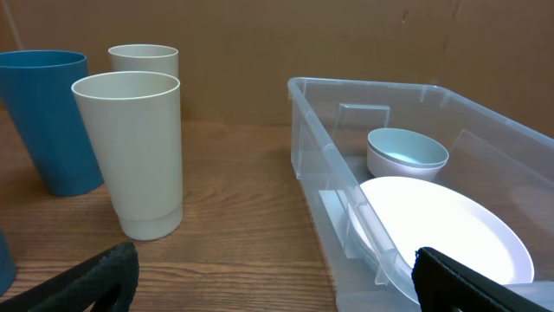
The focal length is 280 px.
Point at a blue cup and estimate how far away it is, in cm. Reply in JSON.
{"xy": [39, 73], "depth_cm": 27.8}
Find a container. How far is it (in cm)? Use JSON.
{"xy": [497, 170], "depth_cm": 37.5}
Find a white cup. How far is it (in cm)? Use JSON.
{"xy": [127, 100], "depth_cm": 22.2}
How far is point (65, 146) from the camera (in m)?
0.325
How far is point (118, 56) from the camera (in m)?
0.353
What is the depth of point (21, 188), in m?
0.368
